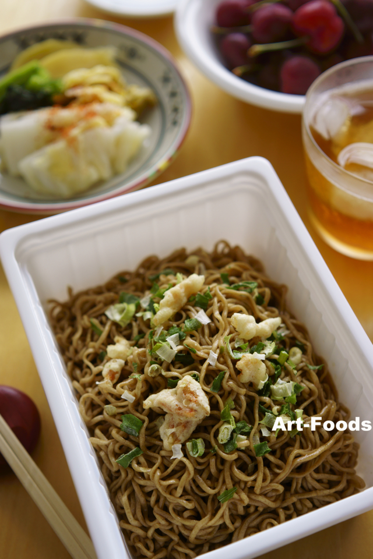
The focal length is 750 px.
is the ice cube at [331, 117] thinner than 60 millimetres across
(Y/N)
Y

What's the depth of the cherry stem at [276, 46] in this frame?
479 millimetres

